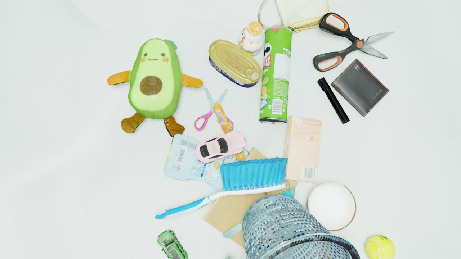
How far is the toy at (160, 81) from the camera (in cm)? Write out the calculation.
Edge pixels: (171, 41), (171, 136)
True size across the view ≈ 23.1 cm
Apparent size = 136 - 41 = 95 px
Focal length ≈ 330 px
Distance from the camera = focal length * true size / apparent size = 330 * 23.1 / 95 = 80.2 cm
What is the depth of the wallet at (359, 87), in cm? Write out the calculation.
Edge pixels: (343, 71), (376, 104)
True size across the view ≈ 12.1 cm
Apparent size = sqrt((376 - 343)^2 + (104 - 71)^2) = 47 px
Distance from the camera = focal length * true size / apparent size = 330 * 12.1 / 47 = 85.0 cm
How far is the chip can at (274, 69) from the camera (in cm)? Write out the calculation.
Edge pixels: (278, 26), (272, 122)
True size across the view ≈ 23.9 cm
Apparent size = sqrt((278 - 272)^2 + (122 - 26)^2) = 96 px
Distance from the camera = focal length * true size / apparent size = 330 * 23.9 / 96 = 82.2 cm
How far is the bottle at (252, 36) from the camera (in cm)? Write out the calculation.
Edge pixels: (252, 21), (252, 55)
True size across the view ≈ 8.5 cm
Apparent size = 55 - 21 = 34 px
Distance from the camera = focal length * true size / apparent size = 330 * 8.5 / 34 = 82.5 cm
